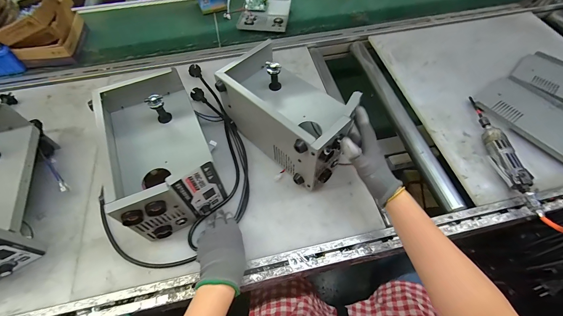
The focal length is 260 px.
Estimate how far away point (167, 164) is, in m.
0.45
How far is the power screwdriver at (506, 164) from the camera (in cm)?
59.2
